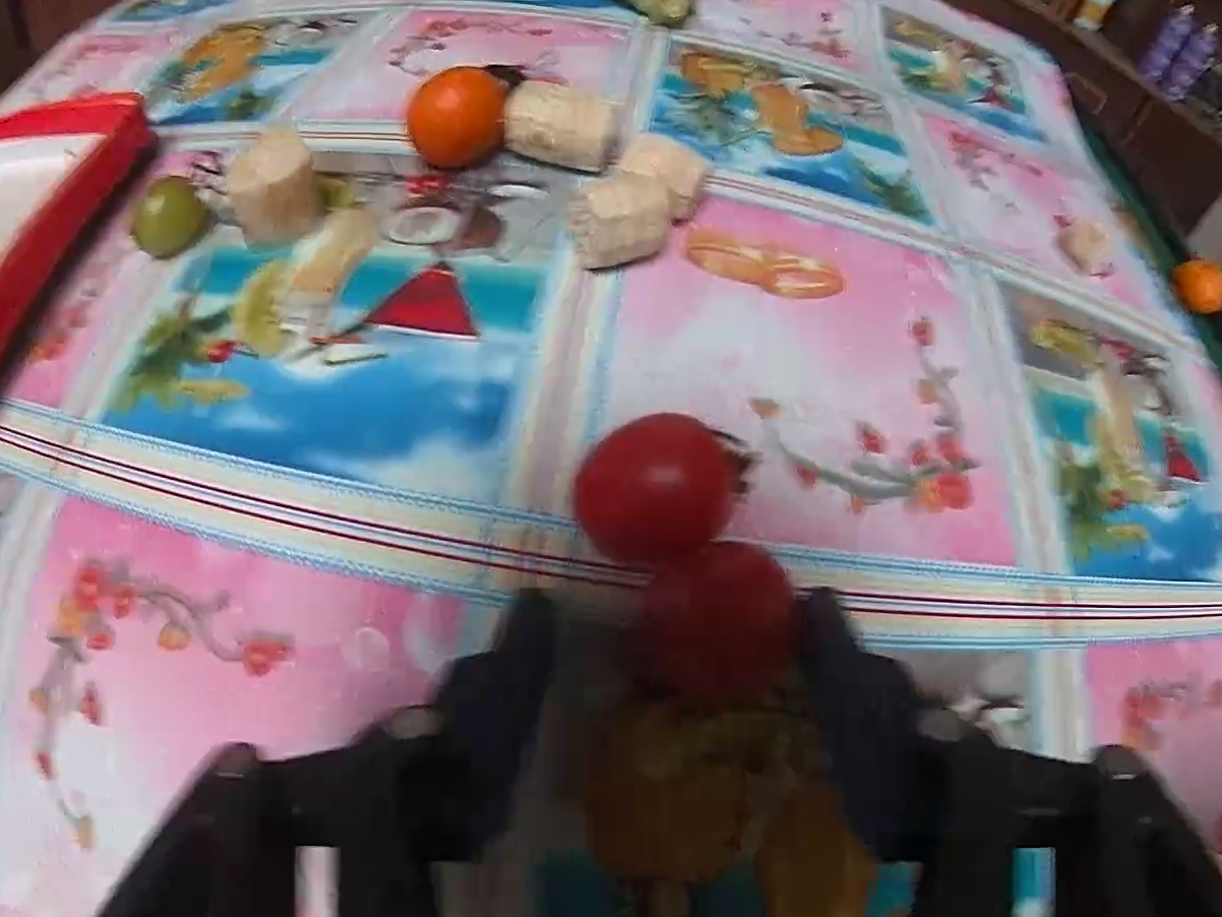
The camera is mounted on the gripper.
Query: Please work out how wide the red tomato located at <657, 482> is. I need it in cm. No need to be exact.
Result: 3
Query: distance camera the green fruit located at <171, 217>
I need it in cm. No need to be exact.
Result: 14
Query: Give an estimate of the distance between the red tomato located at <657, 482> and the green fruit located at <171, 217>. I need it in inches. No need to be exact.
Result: 7
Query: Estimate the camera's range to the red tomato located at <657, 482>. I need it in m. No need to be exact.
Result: 0.12
